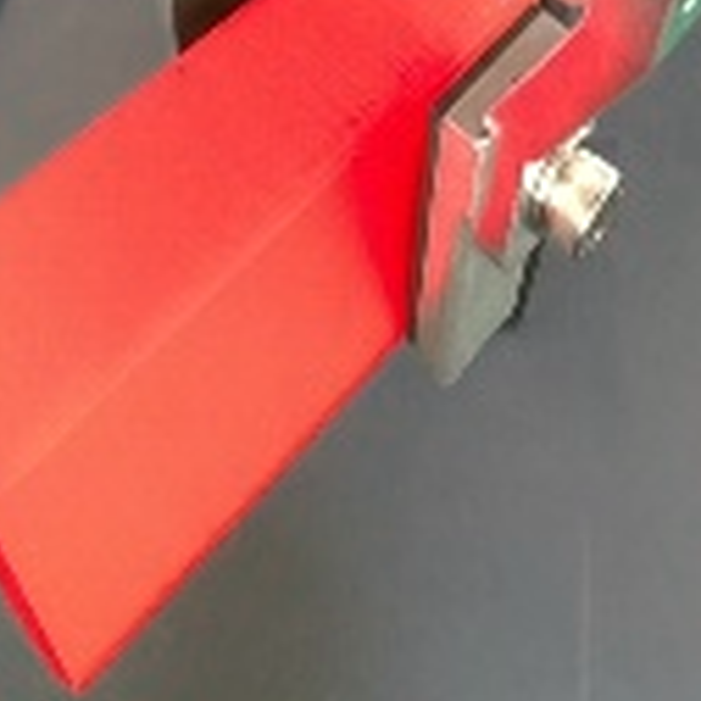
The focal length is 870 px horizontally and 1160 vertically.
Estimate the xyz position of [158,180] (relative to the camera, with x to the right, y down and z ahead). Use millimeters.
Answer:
(-25, -16, 110)

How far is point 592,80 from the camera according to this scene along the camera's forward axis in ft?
0.354

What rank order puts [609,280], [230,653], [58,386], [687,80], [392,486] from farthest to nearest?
[687,80], [609,280], [392,486], [230,653], [58,386]

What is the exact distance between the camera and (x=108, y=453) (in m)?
0.101

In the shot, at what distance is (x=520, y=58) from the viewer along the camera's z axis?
0.110 metres

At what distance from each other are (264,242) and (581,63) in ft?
0.136

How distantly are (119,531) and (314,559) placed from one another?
0.151 m

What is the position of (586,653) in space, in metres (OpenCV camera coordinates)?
(0.066, 0.064, 0.249)

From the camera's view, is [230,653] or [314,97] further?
[230,653]

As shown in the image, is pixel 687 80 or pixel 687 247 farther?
pixel 687 80

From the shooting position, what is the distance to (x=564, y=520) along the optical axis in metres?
0.268

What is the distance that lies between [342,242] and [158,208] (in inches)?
1.01

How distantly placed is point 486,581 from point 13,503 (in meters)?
0.184

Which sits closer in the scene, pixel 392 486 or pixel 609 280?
pixel 392 486

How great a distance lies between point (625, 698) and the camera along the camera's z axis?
0.244 m

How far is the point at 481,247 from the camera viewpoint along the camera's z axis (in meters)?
0.119

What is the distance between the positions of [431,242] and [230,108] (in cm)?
3.1

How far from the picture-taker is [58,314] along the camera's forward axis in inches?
3.96

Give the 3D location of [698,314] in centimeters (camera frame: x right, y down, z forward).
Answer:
(12.0, -0.9, 30.9)

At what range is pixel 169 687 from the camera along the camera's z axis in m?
0.233

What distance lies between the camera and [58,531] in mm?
99

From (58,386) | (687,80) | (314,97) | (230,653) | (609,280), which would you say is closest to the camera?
(58,386)

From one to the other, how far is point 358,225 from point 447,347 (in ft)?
0.068
